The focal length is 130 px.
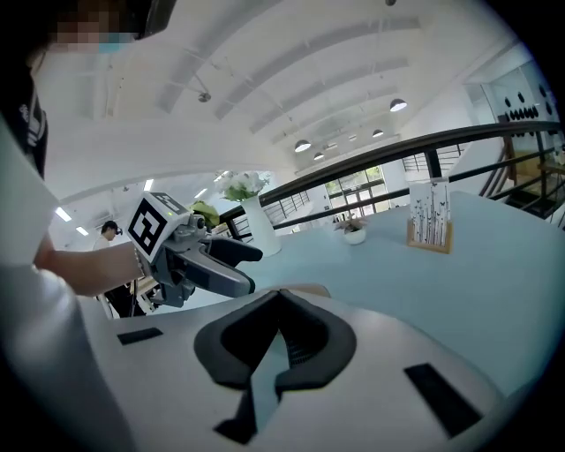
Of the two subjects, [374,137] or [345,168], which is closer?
[345,168]

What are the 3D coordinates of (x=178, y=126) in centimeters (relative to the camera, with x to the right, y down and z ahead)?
(-221.6, -207.4, 207.0)

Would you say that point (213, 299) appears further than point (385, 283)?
Yes

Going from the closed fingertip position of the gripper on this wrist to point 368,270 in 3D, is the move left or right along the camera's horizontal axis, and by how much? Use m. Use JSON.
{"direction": "right", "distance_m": 0.188}

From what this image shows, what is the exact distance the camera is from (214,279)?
0.422ft

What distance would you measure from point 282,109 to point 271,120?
19.48 inches

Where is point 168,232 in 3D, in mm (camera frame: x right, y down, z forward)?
(-131, 12, 127)

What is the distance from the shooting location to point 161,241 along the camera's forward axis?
120mm

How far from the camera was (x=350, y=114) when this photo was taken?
12.707ft

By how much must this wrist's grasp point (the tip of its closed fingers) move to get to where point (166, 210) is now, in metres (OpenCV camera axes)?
(-0.133, -0.068, 0.026)

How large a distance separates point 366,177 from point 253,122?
204.16 inches

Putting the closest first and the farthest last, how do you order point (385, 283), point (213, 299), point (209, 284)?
1. point (209, 284)
2. point (385, 283)
3. point (213, 299)

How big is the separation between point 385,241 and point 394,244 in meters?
0.028

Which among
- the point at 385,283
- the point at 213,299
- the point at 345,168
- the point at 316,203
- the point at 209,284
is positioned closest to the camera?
the point at 209,284

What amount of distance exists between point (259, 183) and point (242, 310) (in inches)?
16.62

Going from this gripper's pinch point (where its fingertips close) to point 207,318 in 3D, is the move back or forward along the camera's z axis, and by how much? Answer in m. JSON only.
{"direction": "back", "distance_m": 0.048}

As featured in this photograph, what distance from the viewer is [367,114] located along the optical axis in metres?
3.837

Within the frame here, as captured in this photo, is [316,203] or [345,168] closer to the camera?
[345,168]

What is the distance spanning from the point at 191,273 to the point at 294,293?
0.384 feet

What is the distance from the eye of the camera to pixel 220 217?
1064 millimetres

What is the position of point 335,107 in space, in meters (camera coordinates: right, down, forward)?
(1.859, -3.929, 3.502)

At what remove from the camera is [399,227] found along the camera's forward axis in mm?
323

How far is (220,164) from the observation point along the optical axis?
122.95 inches

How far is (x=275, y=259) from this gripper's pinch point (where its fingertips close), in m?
0.370

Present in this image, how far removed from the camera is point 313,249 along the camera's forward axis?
43.3 centimetres

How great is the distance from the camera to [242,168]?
3877 mm

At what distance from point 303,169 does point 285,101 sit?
3464 mm
